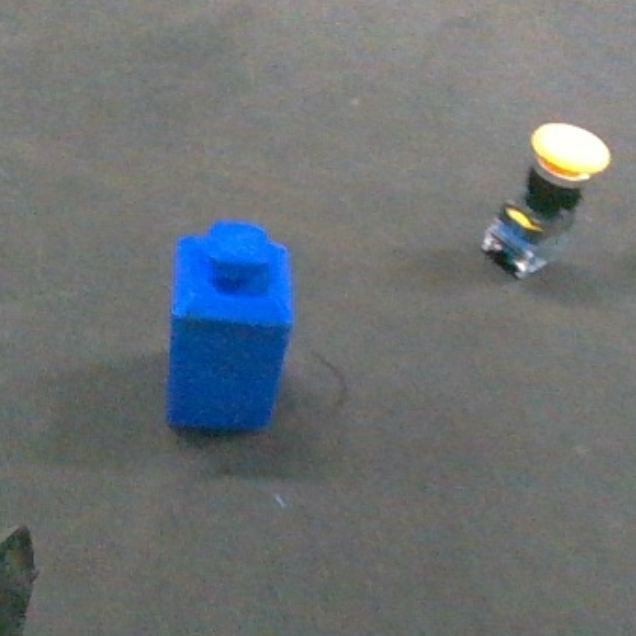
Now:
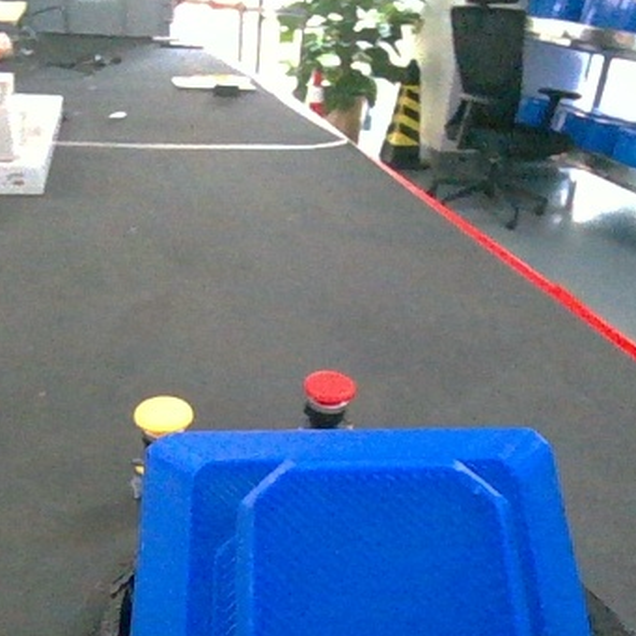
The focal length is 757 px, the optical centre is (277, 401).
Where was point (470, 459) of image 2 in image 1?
moved
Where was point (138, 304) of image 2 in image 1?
[452, 20]
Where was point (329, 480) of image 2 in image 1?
moved
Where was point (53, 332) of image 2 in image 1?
[355, 33]
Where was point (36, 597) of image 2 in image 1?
[379, 341]
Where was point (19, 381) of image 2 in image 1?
[324, 82]
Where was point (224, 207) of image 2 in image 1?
out of view
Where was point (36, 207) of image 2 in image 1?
out of view
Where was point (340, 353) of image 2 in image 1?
out of view
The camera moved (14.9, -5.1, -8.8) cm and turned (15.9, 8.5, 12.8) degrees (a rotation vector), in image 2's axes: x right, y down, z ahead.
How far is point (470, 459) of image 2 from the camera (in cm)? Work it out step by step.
Same point in image 1: it moved, so can't triangulate
Depth ≈ 7.4 cm
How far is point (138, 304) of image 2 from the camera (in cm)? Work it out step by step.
Same point in image 1: (452, 20)
Lens distortion: small
Corrected for the turn = (452, 20) rotated by (-15.9, -8.5, -12.8) degrees = (270, 245)
Shift in x = 270 - 138 = 132 px
Pixels from centre = 270 - 277 = -7 px
Depth = (focal length · move right - pixels from centre · move ahead) / shift = (757 · 14.9 - (-7) · (-8.8)) / 132 = (11279.3 - 61.6) / 132 = 11217.7 / 132 = 85.0 cm
